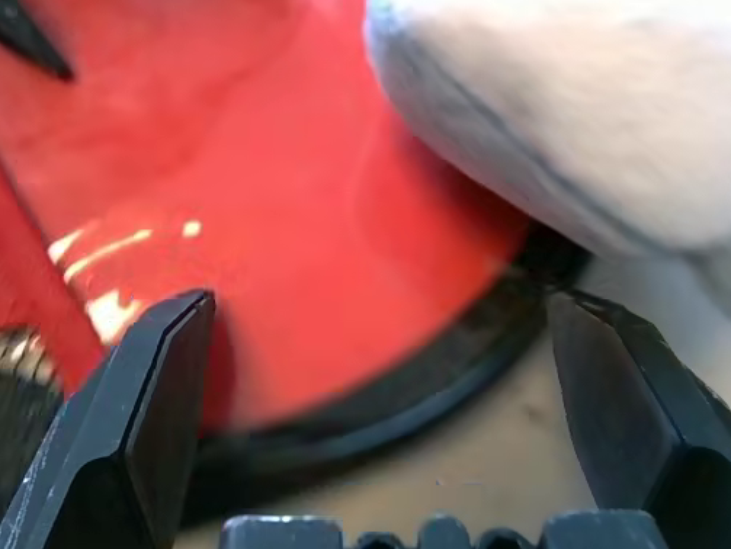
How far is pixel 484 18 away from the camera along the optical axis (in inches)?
3.78

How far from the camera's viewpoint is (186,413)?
0.10m

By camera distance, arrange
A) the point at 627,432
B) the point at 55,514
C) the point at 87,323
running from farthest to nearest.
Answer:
the point at 87,323 > the point at 627,432 > the point at 55,514

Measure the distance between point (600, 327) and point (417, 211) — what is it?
0.05 metres

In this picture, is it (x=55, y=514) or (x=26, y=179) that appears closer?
(x=55, y=514)

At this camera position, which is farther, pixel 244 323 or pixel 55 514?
pixel 244 323

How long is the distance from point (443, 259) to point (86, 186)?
0.09 metres

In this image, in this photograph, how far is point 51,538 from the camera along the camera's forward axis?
6.3 cm

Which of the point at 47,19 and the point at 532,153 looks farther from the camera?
the point at 47,19

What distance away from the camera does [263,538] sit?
0.198 feet

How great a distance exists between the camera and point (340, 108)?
0.15 meters

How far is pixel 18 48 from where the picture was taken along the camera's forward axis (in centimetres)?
14.4

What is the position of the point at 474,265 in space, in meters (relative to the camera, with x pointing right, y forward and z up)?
(0.026, 0.137, 0.002)

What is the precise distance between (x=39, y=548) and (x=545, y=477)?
10.4 centimetres

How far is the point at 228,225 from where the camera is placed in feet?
0.44

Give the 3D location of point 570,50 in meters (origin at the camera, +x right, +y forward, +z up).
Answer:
(0.033, 0.095, 0.037)

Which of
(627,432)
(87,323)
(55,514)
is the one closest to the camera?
(55,514)

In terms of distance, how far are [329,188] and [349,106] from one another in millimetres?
25

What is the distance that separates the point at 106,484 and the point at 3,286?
7.3cm

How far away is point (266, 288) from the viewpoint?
0.425 ft

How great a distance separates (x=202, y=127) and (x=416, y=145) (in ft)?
0.18

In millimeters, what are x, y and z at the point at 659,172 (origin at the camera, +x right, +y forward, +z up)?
(49, 98, 17)

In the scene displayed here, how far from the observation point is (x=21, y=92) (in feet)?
0.47
